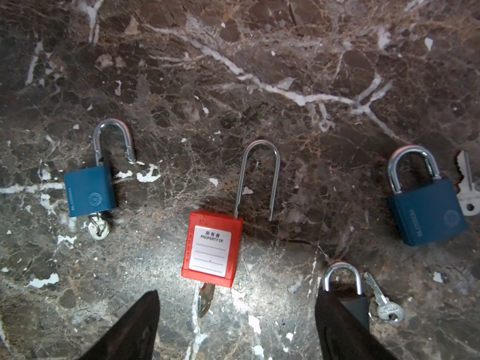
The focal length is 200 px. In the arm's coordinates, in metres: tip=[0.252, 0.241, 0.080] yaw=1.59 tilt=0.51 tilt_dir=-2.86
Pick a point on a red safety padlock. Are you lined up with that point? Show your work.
Red safety padlock: pixel (213, 246)
Spot straight below the gripper: (246, 256)
Offset right in the image ≈ -0.021 m
Offset up in the image ≈ 0.012 m
Image right, in the arm's axes = (cos(yaw), sin(yaw)) = (cos(1.59), sin(1.59)) = (-0.019, 1.000)
Image up, in the arm's axes = (-sin(yaw), cos(yaw)) = (-1.000, -0.019)
Move = offset right × image right + offset up × image up = -0.021 × (-0.019, 1.000) + 0.012 × (-1.000, -0.019) = (-0.012, -0.021) m
Target = tip + move = (0.252, 0.241) + (-0.012, -0.021) = (0.240, 0.220) m
Length of the move = √((-0.012)² + (-0.021)²) = 0.024 m
Lined up (within 0.02 m)? 0.024 ≥ 0.02, so no
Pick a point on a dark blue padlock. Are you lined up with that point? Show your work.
Dark blue padlock: pixel (428, 211)
Spot straight below the gripper: (246, 256)
Offset right in the image ≈ 0.123 m
Offset up in the image ≈ 0.036 m
Image right, in the arm's axes = (cos(yaw), sin(yaw)) = (cos(1.59), sin(1.59)) = (-0.019, 1.000)
Image up, in the arm's axes = (-sin(yaw), cos(yaw)) = (-1.000, -0.019)
Move = offset right × image right + offset up × image up = 0.123 × (-0.019, 1.000) + 0.036 × (-1.000, -0.019) = (-0.038, 0.122) m
Target = tip + move = (0.252, 0.241) + (-0.038, 0.122) = (0.214, 0.363) m
Length of the move = √((-0.038)² + 0.122²) = 0.128 m
Lined up (within 0.02 m)? 0.128 ≥ 0.02, so no
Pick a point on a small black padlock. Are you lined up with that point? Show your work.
Small black padlock: pixel (358, 309)
Spot straight below the gripper: (246, 256)
Offset right in the image ≈ 0.079 m
Offset up in the image ≈ -0.029 m
Image right, in the arm's axes = (cos(yaw), sin(yaw)) = (cos(1.59), sin(1.59)) = (-0.019, 1.000)
Image up, in the arm's axes = (-sin(yaw), cos(yaw)) = (-1.000, -0.019)
Move = offset right × image right + offset up × image up = 0.079 × (-0.019, 1.000) + (-0.029) × (-1.000, -0.019) = (0.027, 0.080) m
Target = tip + move = (0.252, 0.241) + (0.027, 0.080) = (0.279, 0.321) m
Length of the move = √(0.027² + 0.080²) = 0.084 m
Lined up (within 0.02 m)? 0.084 ≥ 0.02, so no
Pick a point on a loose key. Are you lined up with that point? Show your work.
Loose key: pixel (469, 190)
Spot straight below the gripper: (246, 256)
Offset right in the image ≈ 0.159 m
Offset up in the image ≈ 0.049 m
Image right, in the arm's axes = (cos(yaw), sin(yaw)) = (cos(1.59), sin(1.59)) = (-0.019, 1.000)
Image up, in the arm's axes = (-sin(yaw), cos(yaw)) = (-1.000, -0.019)
Move = offset right × image right + offset up × image up = 0.159 × (-0.019, 1.000) + 0.049 × (-1.000, -0.019) = (-0.052, 0.158) m
Target = tip + move = (0.252, 0.241) + (-0.052, 0.158) = (0.200, 0.399) m
Length of the move = √((-0.052)² + 0.158²) = 0.166 m
Lined up (within 0.02 m)? 0.166 ≥ 0.02, so no
